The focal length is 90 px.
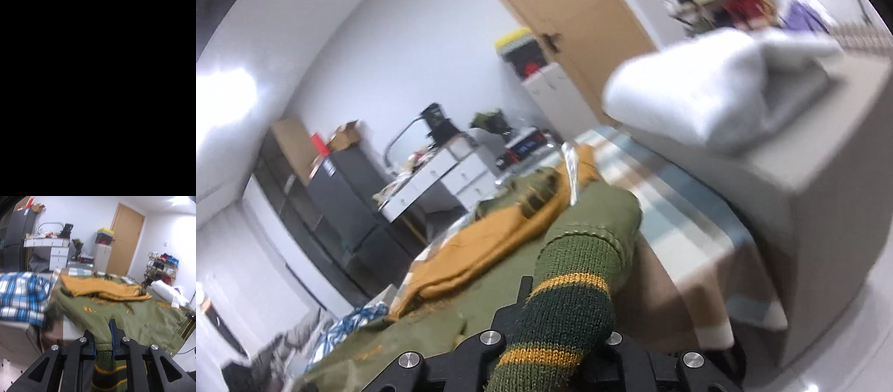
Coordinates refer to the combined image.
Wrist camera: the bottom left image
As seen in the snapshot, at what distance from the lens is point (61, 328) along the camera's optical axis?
0.221 meters

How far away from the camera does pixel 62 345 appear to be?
196mm

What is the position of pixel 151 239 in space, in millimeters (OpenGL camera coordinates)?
(1274, 1373, -1754)

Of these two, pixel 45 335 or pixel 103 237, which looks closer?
pixel 45 335

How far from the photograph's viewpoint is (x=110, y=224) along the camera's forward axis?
5.757 feet

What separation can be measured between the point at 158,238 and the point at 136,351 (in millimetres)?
2413

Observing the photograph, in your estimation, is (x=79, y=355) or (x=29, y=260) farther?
(x=29, y=260)

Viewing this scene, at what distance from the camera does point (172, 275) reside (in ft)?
3.825

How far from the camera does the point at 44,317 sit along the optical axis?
0.202 meters

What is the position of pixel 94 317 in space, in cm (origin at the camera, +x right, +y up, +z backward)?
(-0.5, -3.0, -12.0)

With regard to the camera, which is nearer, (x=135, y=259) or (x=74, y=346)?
(x=74, y=346)

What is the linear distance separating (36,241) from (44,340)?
5.712 feet

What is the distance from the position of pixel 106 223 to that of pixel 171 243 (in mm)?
1504

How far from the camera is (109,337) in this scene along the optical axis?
0.287 ft

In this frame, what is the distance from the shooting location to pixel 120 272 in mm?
2499

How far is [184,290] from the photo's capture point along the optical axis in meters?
1.065

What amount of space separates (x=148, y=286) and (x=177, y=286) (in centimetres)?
111.9
